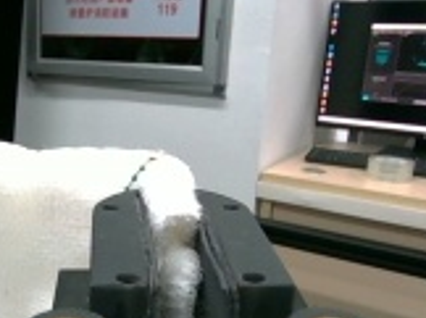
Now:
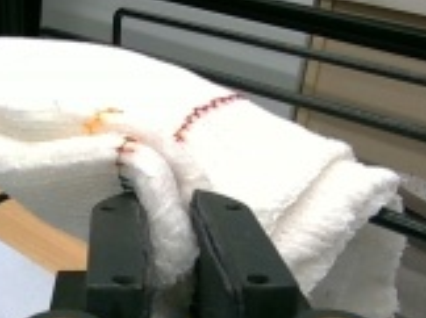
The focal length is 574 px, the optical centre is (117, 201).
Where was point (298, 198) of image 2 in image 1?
out of view
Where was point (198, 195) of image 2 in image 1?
moved
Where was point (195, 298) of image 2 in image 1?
on the gripper
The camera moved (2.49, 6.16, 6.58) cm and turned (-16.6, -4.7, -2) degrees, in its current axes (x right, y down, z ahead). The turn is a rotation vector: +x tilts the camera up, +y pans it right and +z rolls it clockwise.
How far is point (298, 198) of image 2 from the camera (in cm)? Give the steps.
Match in image 1: out of view, so can't triangulate
Depth by eye ~ 10.0 cm
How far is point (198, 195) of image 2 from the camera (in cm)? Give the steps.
Match in image 1: it moved, so can't triangulate
Depth by eye ~ 9.9 cm
